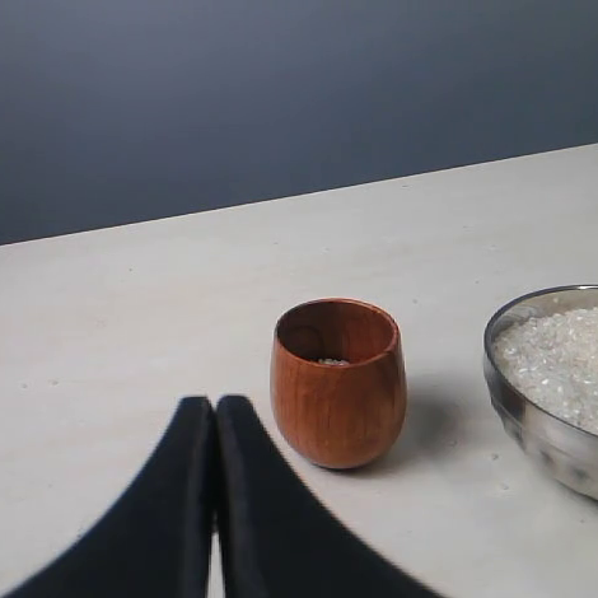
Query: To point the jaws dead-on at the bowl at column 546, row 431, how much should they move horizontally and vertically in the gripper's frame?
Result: right by 0.155 metres, down by 0.098 metres
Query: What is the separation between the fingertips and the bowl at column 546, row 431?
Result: 0.236 metres
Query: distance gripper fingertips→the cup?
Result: 0.208 metres
